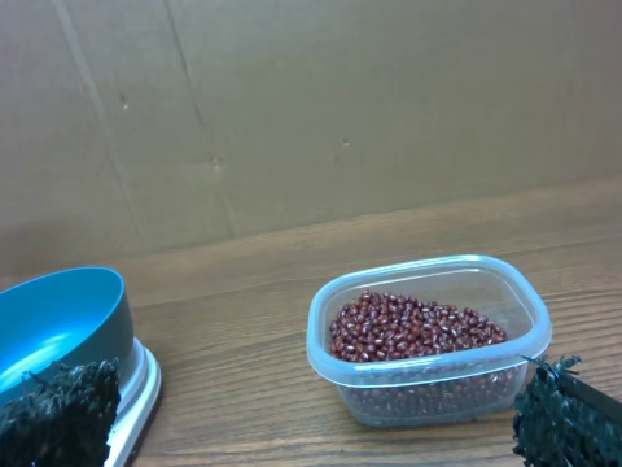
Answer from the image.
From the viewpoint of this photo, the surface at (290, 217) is 0.644m away.
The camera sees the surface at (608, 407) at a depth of 0.070m.
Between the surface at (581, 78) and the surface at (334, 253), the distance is 0.402m.
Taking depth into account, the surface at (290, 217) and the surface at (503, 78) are 0.353m apart.
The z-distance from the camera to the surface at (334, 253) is 0.546m.
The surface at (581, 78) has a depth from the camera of 0.542m.
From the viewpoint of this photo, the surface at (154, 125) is 0.597m away.
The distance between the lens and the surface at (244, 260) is 0.585m.
